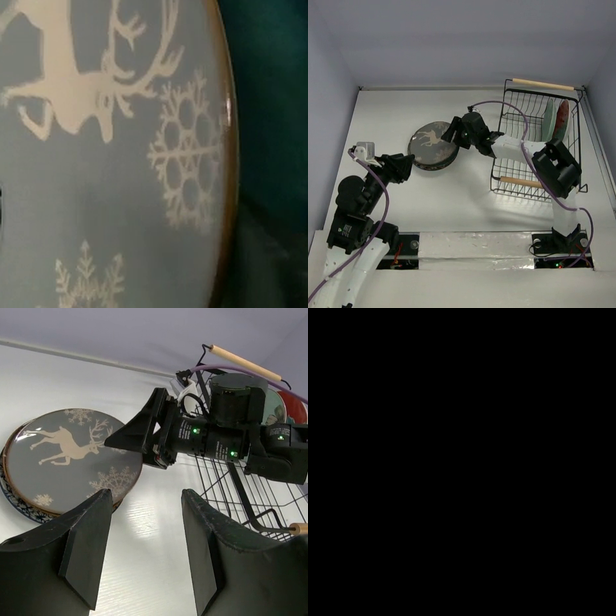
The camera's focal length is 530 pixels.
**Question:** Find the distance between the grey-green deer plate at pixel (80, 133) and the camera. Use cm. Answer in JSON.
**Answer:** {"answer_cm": 22.5}

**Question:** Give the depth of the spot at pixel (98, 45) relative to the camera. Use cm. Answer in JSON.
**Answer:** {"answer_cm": 20.9}

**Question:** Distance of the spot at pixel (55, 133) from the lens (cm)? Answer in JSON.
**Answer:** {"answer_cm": 24.2}

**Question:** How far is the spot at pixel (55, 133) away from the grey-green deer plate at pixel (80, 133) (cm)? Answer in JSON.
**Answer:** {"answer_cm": 2.1}

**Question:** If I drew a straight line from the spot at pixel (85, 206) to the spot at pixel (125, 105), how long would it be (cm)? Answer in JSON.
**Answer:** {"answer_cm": 5.2}

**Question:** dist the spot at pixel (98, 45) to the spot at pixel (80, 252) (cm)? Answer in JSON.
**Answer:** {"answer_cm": 8.9}

